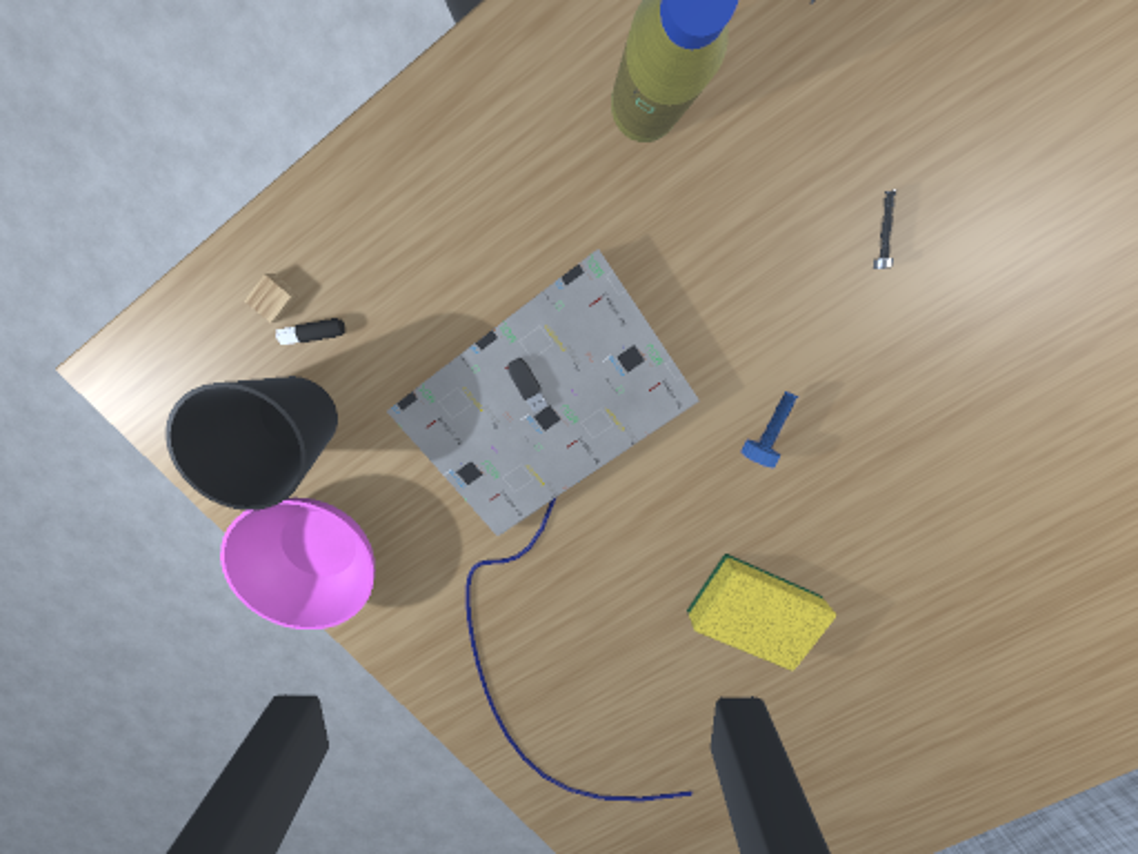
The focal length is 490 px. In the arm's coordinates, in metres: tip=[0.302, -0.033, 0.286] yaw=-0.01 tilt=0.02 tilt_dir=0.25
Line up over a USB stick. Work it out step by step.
USB stick: pixel (525, 383)
Going straight down, the gripper lands at: (551, 383)
Error right in the picture ≈ -0.019 m
Error up in the picture ≈ 0.002 m
Picture right, in the arm's axes = (cos(yaw), sin(yaw)) = (cos(-0.01), sin(-0.01)) = (1.000, -0.010)
Picture up, in the arm's axes = (-sin(yaw), cos(yaw)) = (0.010, 1.000)
Move = error right × picture right + error up × picture up = -0.019 × (1.000, -0.010) + 0.002 × (0.010, 1.000) = (-0.019, 0.002) m
Goal = tip + move = (0.302, -0.033) + (-0.019, 0.002) = (0.283, -0.031) m
Distance to move = √((-0.019)² + 0.002²) = 0.019 m
Lined up before the move (within 0.02 m)? 0.019 < 0.02, so yes
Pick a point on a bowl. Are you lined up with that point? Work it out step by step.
Bowl: pixel (298, 563)
Going straight down, the gripper lands at: (551, 383)
Error right in the picture ≈ -0.228 m
Error up in the picture ≈ -0.167 m
Picture right, in the arm's axes = (cos(yaw), sin(yaw)) = (cos(-0.01), sin(-0.01)) = (1.000, -0.010)
Picture up, in the arm's axes = (-sin(yaw), cos(yaw)) = (0.010, 1.000)
Move = error right × picture right + error up × picture up = -0.228 × (1.000, -0.010) + (-0.167) × (0.010, 1.000) = (-0.230, -0.165) m
Goal = tip + move = (0.302, -0.033) + (-0.230, -0.165) = (0.072, -0.198) m
Distance to move = √((-0.230)² + (-0.165)²) = 0.283 m
Lined up (within 0.02 m)? 0.283 ≥ 0.02, so no
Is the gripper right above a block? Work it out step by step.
Block: pixel (272, 299)
Going straight down, the gripper lands at: (551, 383)
Error right in the picture ≈ -0.204 m
Error up in the picture ≈ 0.063 m
Picture right, in the arm's axes = (cos(yaw), sin(yaw)) = (cos(-0.01), sin(-0.01)) = (1.000, -0.010)
Picture up, in the arm's axes = (-sin(yaw), cos(yaw)) = (0.010, 1.000)
Move = error right × picture right + error up × picture up = -0.204 × (1.000, -0.010) + 0.063 × (0.010, 1.000) = (-0.203, 0.065) m
Goal = tip + move = (0.302, -0.033) + (-0.203, 0.065) = (0.099, 0.032) m
Distance to move = √((-0.203)² + 0.065²) = 0.213 m
Lined up (within 0.02 m)? 0.213 ≥ 0.02, so no
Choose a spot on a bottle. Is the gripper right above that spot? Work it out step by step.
Bottle: pixel (667, 63)
Going straight down, the gripper lands at: (551, 383)
Error right in the picture ≈ 0.058 m
Error up in the picture ≈ 0.175 m
Picture right, in the arm's axes = (cos(yaw), sin(yaw)) = (cos(-0.01), sin(-0.01)) = (1.000, -0.010)
Picture up, in the arm's axes = (-sin(yaw), cos(yaw)) = (0.010, 1.000)
Move = error right × picture right + error up × picture up = 0.058 × (1.000, -0.010) + 0.175 × (0.010, 1.000) = (0.060, 0.174) m
Goal = tip + move = (0.302, -0.033) + (0.060, 0.174) = (0.362, 0.141) m
Distance to move = √(0.060² + 0.174²) = 0.184 m
Lined up (within 0.02 m)? 0.184 ≥ 0.02, so no
